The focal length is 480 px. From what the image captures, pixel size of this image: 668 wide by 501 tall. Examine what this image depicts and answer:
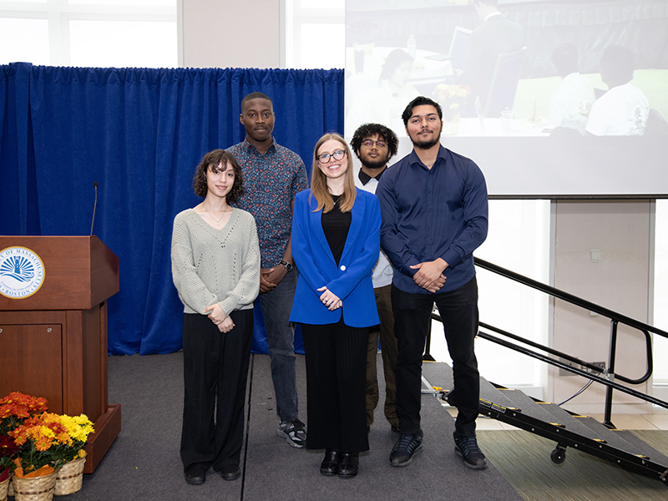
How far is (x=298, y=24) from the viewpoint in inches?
175

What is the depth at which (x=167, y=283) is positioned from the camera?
164 inches

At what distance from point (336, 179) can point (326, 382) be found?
0.85m

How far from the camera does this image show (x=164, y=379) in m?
3.37

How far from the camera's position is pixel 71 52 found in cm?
440

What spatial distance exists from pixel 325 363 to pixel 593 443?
2129 millimetres

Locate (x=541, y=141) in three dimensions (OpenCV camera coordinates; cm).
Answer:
(143, -75, 326)

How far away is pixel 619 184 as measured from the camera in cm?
327

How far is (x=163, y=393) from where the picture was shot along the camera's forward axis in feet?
10.0

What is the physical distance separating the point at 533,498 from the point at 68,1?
557 centimetres

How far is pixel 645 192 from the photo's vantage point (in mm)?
3263

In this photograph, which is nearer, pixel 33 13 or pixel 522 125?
pixel 522 125

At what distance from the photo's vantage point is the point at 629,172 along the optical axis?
3.26 m

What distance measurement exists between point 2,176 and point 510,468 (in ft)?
15.7

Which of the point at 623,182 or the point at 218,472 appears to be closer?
the point at 218,472

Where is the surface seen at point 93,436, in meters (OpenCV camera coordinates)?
(-1.02, 0.79, 2.03)

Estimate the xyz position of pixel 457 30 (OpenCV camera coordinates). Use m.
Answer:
(0.85, -1.51, 3.27)

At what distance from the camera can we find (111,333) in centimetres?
420

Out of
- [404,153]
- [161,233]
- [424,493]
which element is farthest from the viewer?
[161,233]

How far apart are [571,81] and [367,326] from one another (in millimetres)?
2461

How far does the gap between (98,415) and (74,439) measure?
0.41 m

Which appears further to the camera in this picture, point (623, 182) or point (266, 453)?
point (623, 182)

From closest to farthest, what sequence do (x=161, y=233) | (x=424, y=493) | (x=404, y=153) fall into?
(x=424, y=493)
(x=404, y=153)
(x=161, y=233)
